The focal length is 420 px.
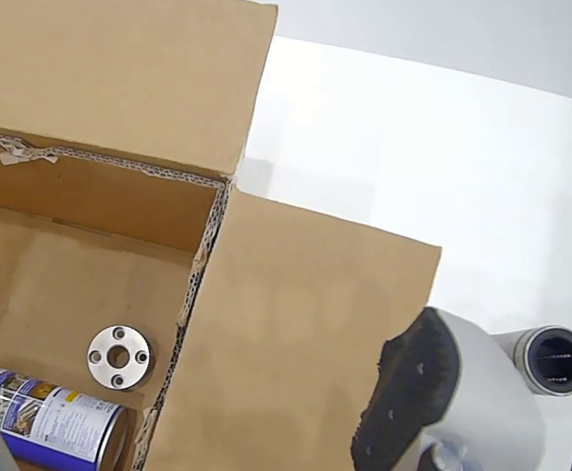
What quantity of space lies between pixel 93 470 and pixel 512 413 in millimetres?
298

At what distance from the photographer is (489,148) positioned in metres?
0.468

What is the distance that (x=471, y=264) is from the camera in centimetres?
42.5

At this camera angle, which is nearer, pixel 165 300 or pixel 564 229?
pixel 165 300

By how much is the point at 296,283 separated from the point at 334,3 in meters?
1.336

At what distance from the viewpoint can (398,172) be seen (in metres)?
0.449

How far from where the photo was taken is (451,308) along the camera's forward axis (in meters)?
0.408

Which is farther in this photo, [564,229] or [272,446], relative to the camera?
[564,229]

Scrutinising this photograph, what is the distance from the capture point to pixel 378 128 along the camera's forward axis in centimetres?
46.4

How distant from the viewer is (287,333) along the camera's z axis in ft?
0.746

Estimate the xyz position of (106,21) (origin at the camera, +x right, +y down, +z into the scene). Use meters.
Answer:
(-0.117, -0.143, 0.273)

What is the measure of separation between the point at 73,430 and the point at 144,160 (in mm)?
208

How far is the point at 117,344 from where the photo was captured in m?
0.334

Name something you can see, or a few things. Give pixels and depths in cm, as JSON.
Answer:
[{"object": "short metal tube", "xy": [548, 359], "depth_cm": 35.0}]

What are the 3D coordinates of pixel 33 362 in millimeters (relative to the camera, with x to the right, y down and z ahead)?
(-236, 117, 340)

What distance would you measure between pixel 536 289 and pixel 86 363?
42.6 cm

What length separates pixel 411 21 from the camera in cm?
136.4

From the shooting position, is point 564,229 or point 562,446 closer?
point 562,446
